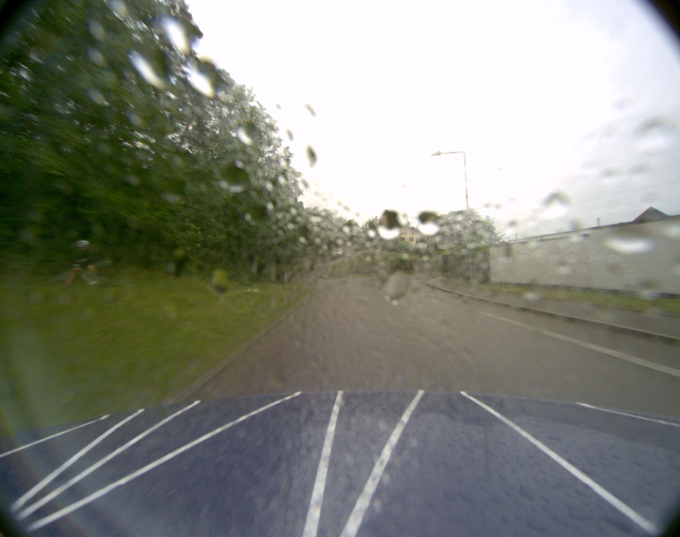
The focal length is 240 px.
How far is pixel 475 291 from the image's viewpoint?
42.0ft

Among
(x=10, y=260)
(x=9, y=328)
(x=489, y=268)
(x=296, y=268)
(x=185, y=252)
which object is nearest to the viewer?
(x=9, y=328)

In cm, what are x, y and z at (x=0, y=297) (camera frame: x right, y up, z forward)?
(-588, -46, 412)

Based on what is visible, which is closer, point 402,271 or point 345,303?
point 345,303

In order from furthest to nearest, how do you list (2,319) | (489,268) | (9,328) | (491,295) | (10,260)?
1. (489,268)
2. (491,295)
3. (10,260)
4. (2,319)
5. (9,328)

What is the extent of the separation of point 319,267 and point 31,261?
4086 cm

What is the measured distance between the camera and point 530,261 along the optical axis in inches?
454

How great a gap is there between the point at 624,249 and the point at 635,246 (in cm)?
29

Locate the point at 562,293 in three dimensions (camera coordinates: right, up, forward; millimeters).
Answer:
(8483, -850, 9182)

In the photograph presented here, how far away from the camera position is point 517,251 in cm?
1232

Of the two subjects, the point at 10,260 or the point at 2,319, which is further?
the point at 10,260

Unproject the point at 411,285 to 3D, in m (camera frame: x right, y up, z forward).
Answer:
(5.87, -1.23, 20.01)

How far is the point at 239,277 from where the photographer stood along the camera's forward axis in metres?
15.6

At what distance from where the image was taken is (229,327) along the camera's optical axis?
5.95m

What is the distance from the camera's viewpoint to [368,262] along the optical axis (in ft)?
145

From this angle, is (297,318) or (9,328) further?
(297,318)

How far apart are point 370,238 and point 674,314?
51.5 meters

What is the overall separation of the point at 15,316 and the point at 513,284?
16.7 meters

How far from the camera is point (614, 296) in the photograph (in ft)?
25.1

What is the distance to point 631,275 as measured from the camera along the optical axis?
7.49 meters

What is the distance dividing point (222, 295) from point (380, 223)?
49253 millimetres

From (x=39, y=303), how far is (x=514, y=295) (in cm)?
1420

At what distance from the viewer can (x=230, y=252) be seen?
14.9 m
